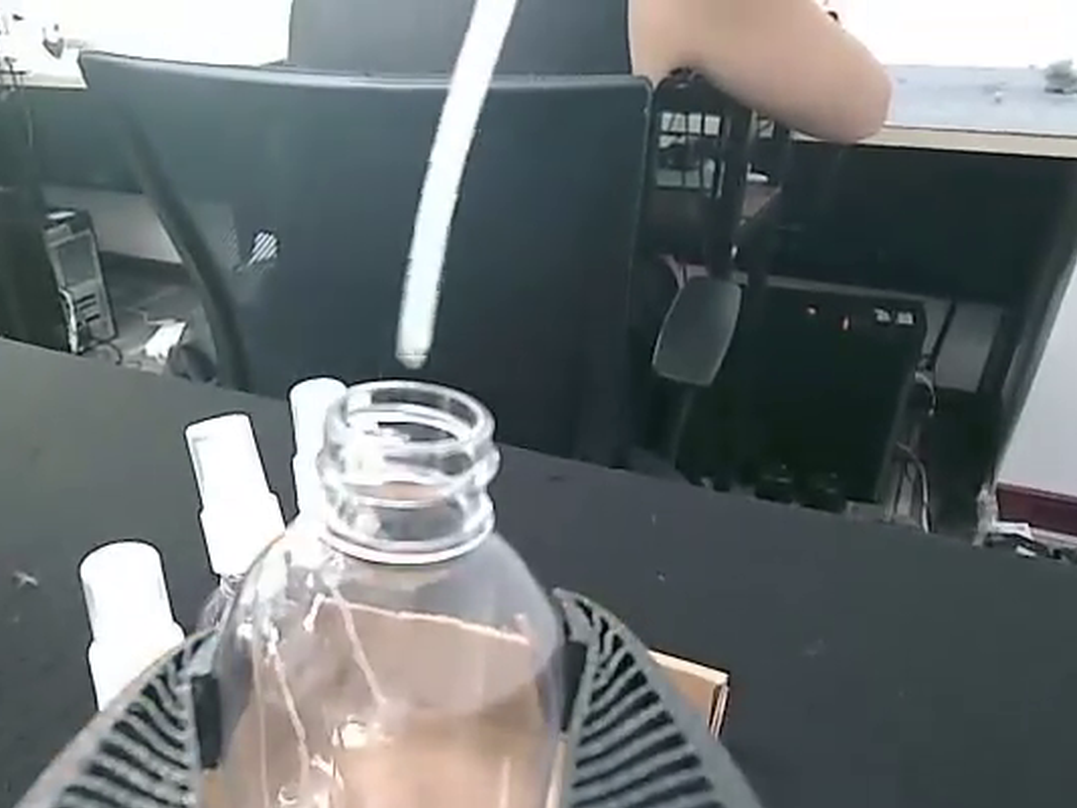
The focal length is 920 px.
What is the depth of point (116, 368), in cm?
61.9
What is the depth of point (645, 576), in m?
0.414
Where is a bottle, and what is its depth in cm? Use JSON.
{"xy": [390, 657], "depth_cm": 11.1}
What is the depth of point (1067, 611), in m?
0.379
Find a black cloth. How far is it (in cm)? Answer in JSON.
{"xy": [906, 732], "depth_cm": 33.4}
